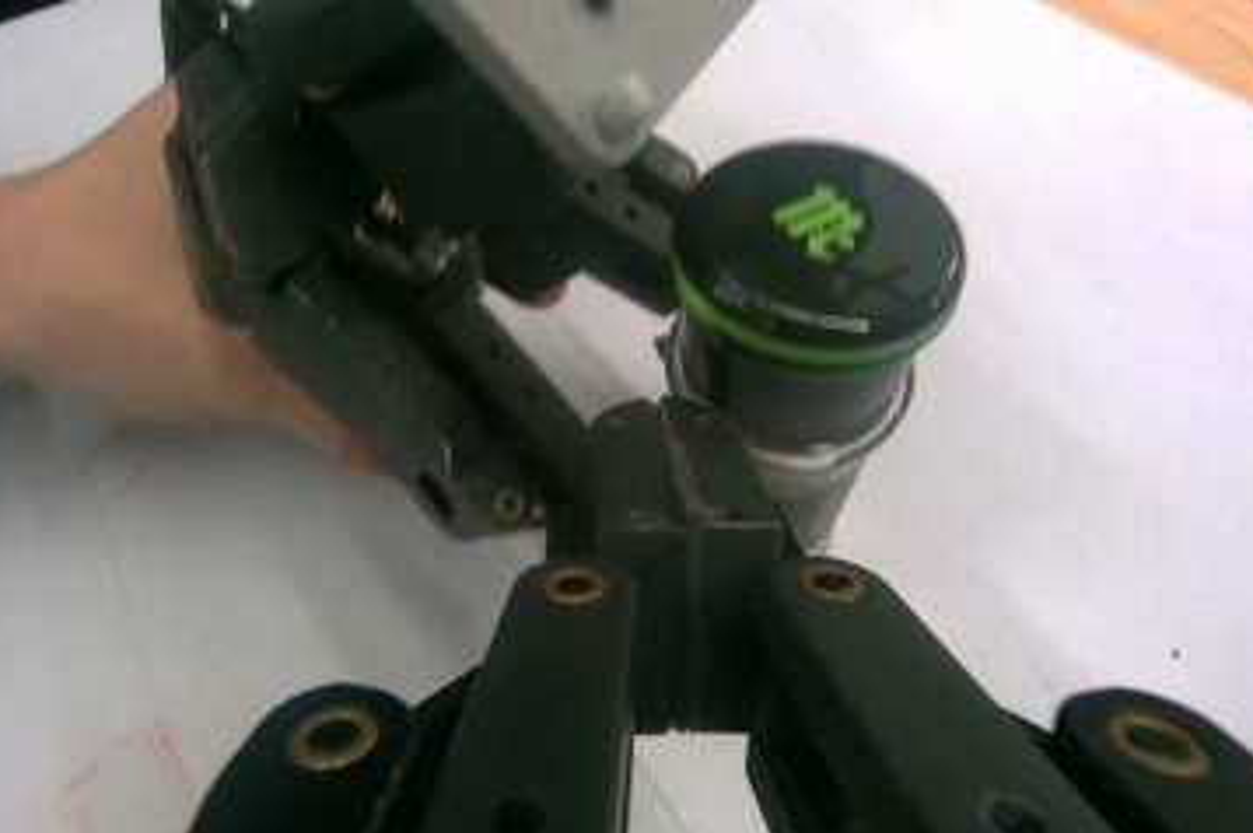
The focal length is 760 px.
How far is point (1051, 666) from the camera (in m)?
0.174
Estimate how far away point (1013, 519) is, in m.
0.193
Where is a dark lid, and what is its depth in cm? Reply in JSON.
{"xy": [817, 243], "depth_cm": 10.5}
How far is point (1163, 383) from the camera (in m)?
0.209
